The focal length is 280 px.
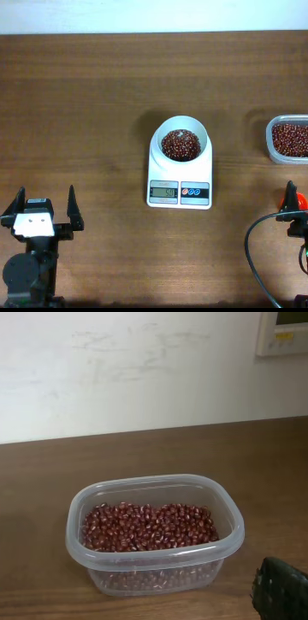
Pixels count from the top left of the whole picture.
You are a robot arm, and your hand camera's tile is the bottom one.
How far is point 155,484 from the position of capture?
12.64 inches

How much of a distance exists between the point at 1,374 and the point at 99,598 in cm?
47.4

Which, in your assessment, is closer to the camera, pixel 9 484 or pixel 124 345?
pixel 9 484

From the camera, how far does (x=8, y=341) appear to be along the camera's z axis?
0.500 metres

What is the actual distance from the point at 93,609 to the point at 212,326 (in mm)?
530

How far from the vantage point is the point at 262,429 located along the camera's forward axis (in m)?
0.630

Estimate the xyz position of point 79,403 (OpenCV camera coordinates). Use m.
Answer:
(-0.159, -0.133, 0.582)

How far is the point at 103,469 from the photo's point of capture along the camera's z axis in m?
0.488

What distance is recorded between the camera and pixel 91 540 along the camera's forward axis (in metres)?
0.261

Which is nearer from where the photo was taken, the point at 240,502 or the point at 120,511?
the point at 120,511

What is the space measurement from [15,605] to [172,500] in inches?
7.73

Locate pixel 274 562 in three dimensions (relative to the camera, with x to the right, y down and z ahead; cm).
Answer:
(3.7, 3.0, 9.0)

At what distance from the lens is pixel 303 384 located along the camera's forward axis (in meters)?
0.651

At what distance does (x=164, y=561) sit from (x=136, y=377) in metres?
0.440

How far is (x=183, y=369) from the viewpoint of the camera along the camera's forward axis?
0.588 meters

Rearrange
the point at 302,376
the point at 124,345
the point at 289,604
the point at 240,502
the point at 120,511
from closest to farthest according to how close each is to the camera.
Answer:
the point at 289,604 < the point at 120,511 < the point at 240,502 < the point at 124,345 < the point at 302,376

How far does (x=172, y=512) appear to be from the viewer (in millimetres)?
316

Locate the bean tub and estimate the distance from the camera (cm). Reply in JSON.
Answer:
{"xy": [152, 537], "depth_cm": 27.7}
